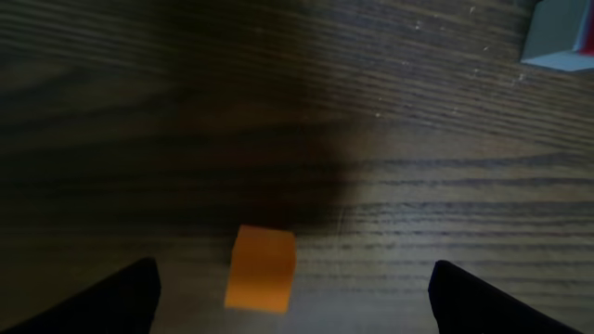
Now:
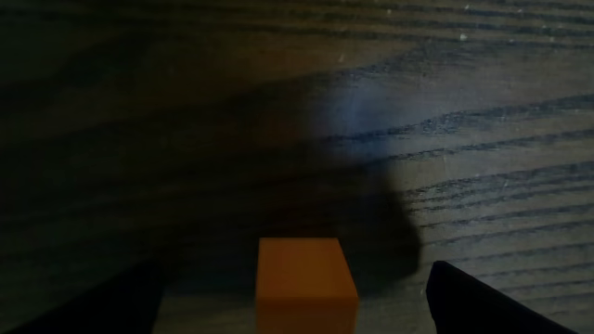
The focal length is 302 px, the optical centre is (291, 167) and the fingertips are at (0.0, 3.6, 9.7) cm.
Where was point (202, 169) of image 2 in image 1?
[209, 173]
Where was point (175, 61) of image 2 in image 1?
[205, 107]
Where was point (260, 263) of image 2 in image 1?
[239, 235]
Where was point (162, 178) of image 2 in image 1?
[183, 175]
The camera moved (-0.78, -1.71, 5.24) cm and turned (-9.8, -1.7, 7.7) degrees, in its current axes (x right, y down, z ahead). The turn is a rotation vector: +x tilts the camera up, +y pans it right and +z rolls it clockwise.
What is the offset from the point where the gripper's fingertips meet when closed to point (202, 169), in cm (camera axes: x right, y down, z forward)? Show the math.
Same point in image 1: (209, 173)
Lens distortion: small
Corrected for the turn = (209, 173) rotated by (9.8, 1.7, -7.7) degrees = (216, 132)
Disparity in y = 132 - 169 = -37 px
Pixels from centre = 132 - 167 = -35 px
Depth = (focal length × move down - pixels from centre × move ahead) / disparity = (302 × (-1.71) - (-35) × 5.24) / (-37) = (-516.42 - (-183.4)) / (-37) = -333.02 / (-37) = 9.0 cm
Right of the camera = (x - centre x) × depth / focal length = (202 - 291) × 9.0 / 302 = -2.7 cm
Down from the camera = (y - centre y) × depth / focal length = (169 - 167) × 9.0 / 302 = 0.1 cm
From the fingertips = (right, down, depth) - fingertips = (-2.7, 0.1, 9.0) - (0.0, 3.6, 9.7) = (-2.7, -3.5, -0.7) cm
Between the fingers? no
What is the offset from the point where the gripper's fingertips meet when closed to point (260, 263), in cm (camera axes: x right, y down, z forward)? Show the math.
Same point in image 1: (239, 235)
Lens distortion: small
Corrected for the turn = (239, 235) rotated by (9.8, 1.7, -7.7) degrees = (255, 188)
Disparity in y = 188 - 263 = -75 px
Pixels from centre = 188 - 167 = 21 px
Depth = (focal length × move down - pixels from centre × move ahead) / disparity = (302 × (-1.71) - 21 × 5.24) / (-75) = (-516.42 - 110.04) / (-75) = -626.46 / (-75) = 8.4 cm
Right of the camera = (x - centre x) × depth / focal length = (260 - 291) × 8.4 / 302 = -0.9 cm
Down from the camera = (y - centre y) × depth / focal length = (263 - 167) × 8.4 / 302 = 2.7 cm
From the fingertips = (right, down, depth) - fingertips = (-0.9, 2.7, 8.4) - (0.0, 3.6, 9.7) = (-0.9, -0.9, -1.3) cm
Between the fingers? maybe
